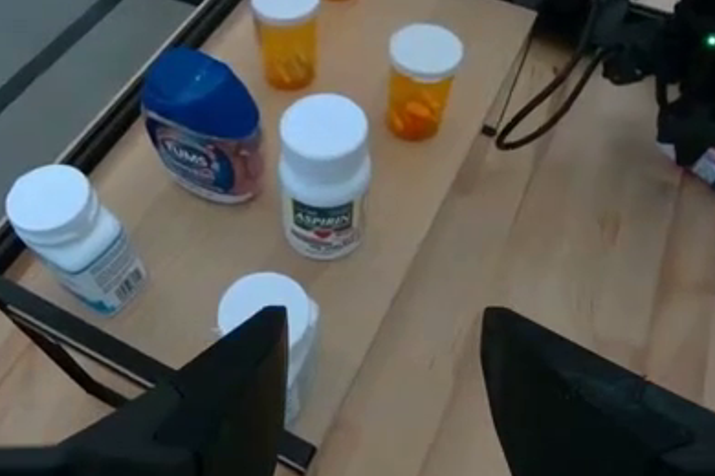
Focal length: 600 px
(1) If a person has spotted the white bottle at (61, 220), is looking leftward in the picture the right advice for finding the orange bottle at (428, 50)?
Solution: no
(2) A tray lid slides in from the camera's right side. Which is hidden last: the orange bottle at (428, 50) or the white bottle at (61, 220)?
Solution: the white bottle
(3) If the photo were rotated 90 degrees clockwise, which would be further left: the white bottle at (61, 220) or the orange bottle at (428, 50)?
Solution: the white bottle
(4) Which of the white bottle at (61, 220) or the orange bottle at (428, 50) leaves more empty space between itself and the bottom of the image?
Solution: the orange bottle
